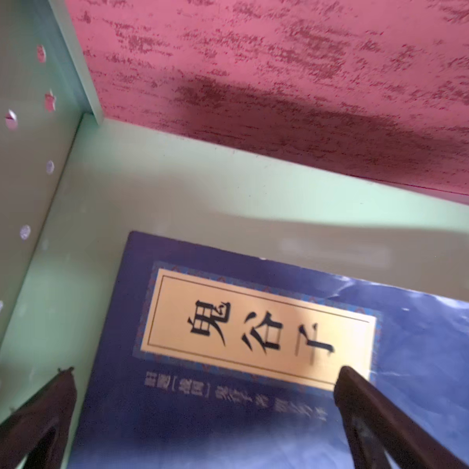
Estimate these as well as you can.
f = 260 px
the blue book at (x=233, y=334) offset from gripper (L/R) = right 1.1 cm
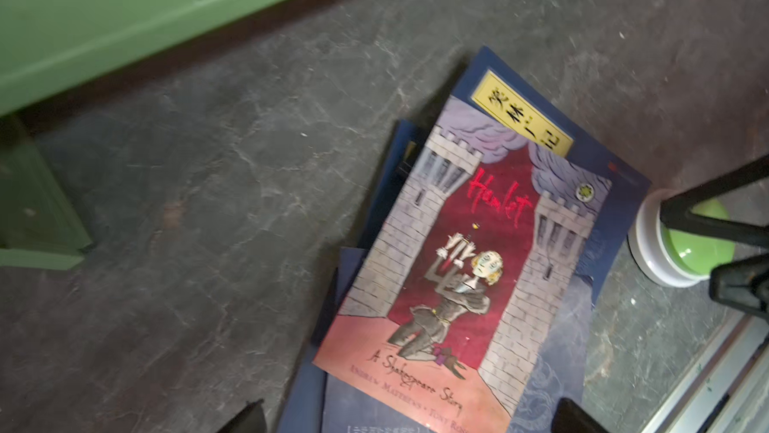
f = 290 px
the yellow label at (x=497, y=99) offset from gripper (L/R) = right 7.4 cm
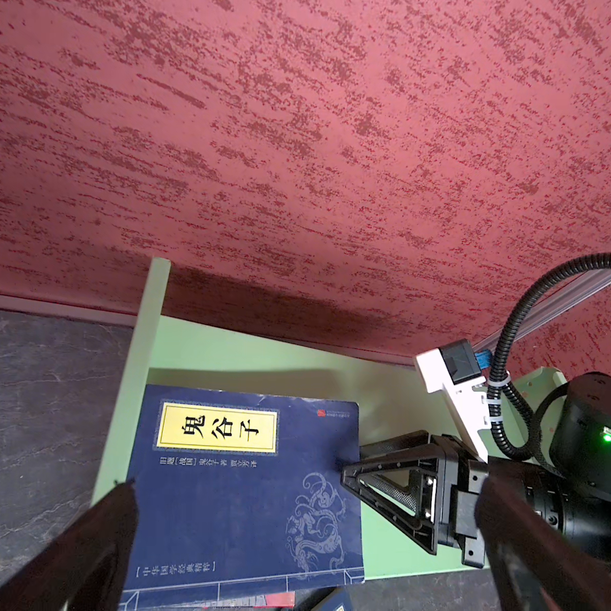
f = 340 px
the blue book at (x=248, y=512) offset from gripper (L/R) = left 4.4 cm
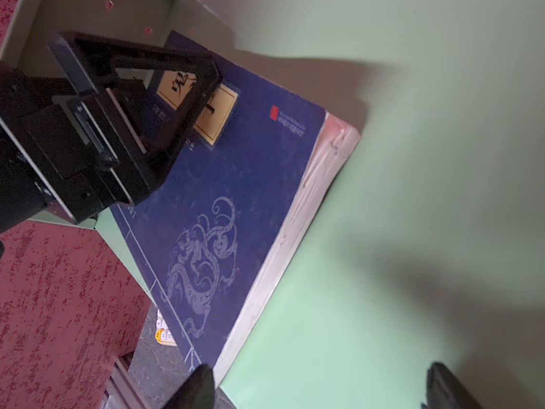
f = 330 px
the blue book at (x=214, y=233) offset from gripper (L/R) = left 5.0 cm
